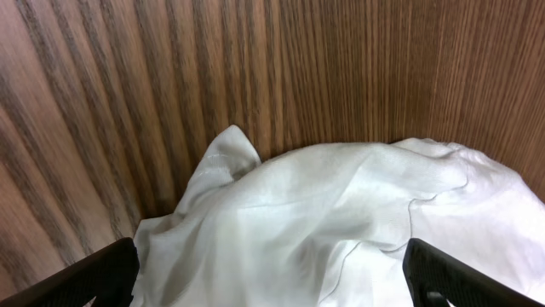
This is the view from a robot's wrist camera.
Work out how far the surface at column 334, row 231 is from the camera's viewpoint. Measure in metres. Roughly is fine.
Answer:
0.12 metres.
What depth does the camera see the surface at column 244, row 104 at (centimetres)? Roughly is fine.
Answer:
10 centimetres.
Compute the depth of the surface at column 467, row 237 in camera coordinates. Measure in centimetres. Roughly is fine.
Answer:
15 centimetres.
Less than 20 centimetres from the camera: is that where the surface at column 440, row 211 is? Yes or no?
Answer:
Yes.
